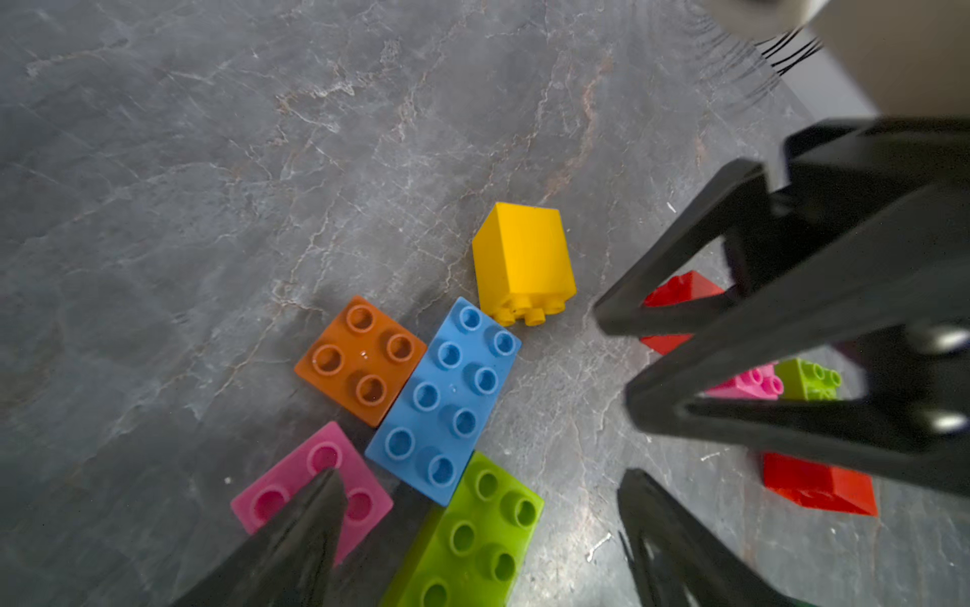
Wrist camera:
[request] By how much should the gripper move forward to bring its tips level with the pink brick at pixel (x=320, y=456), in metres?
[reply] 0.010m more.
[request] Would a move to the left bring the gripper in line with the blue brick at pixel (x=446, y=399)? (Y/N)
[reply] Y.
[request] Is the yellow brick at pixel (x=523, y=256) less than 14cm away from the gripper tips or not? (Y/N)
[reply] Y.
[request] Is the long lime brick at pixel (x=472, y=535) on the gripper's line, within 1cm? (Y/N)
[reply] N.
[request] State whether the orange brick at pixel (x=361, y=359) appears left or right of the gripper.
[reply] It's left for the orange brick at pixel (x=361, y=359).
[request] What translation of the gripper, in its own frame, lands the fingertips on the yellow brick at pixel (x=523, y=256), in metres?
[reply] Move the gripper 0.017m right, 0.041m up and 0.071m forward.
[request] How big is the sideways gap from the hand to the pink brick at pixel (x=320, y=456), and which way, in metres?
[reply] Around 0.049m left.
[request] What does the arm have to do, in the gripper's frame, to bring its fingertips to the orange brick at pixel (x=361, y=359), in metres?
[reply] Move 0.041m left, 0.020m up and 0.033m forward.
